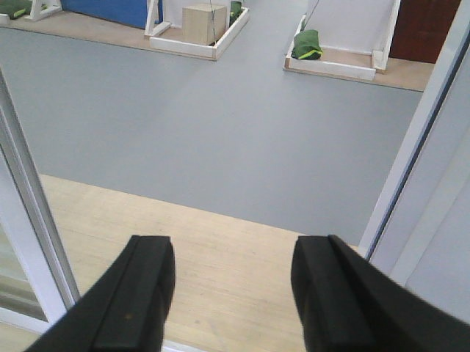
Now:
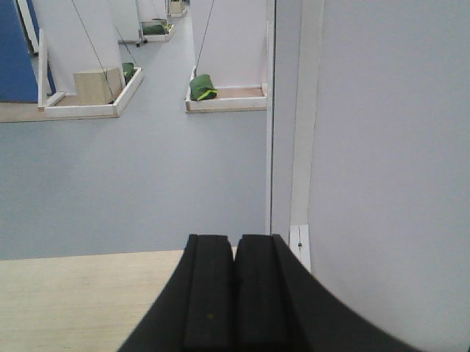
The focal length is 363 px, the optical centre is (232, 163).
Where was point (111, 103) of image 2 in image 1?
[212, 44]
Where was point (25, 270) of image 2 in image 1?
[109, 201]
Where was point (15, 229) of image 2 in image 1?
[107, 156]
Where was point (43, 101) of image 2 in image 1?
[150, 29]
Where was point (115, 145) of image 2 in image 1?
[208, 91]
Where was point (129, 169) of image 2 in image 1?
[216, 121]
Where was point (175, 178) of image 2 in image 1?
[258, 141]
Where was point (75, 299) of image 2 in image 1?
hidden
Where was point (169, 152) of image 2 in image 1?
[258, 111]
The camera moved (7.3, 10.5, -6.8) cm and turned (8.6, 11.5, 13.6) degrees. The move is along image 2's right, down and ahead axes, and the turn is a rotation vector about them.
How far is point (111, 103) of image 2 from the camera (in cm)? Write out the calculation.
Match in image 1: (212, 44)
Lens distortion: small
With the camera's turn undone = (212, 44) rotated by (-8.6, -11.5, -13.6) degrees = (118, 115)
Disparity in y = 115 - 103 = 12 px
Pixels from centre = 115 - 163 = -48 px
Depth = (focal length * move down - pixels from centre * move ahead) / disparity = (363 * 10.5 - (-48) * (-6.8)) / 12 = (3811.5 - 326.4) / 12 = 3485.1 / 12 = 290.4 cm
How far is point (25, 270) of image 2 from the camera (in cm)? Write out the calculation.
Match in image 1: (109, 201)
Lens distortion: small
With the camera's turn undone = (109, 201) rotated by (-8.6, -11.5, -13.6) degrees = (36, 305)
Disparity in y = 305 - 270 = 35 px
Pixels from centre = 305 - 163 = 142 px
Depth = (focal length * move down - pixels from centre * move ahead) / disparity = (363 * 10.5 - 142 * (-6.8)) / 35 = (3811.5 - (-965.6)) / 35 = 4777.1 / 35 = 136.5 cm
